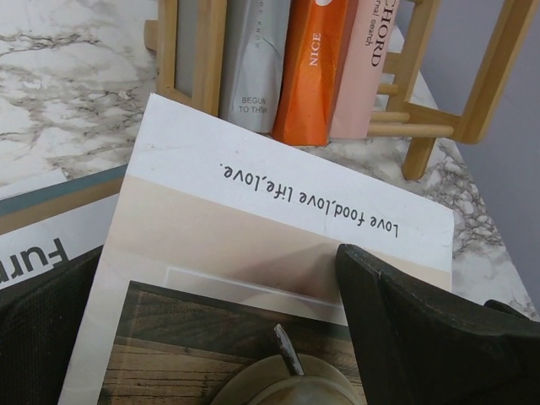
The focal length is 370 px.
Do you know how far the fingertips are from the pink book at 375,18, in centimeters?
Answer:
22.1
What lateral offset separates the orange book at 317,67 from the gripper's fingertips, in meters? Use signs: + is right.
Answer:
0.061
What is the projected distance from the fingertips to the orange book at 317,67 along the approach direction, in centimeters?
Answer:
15.6
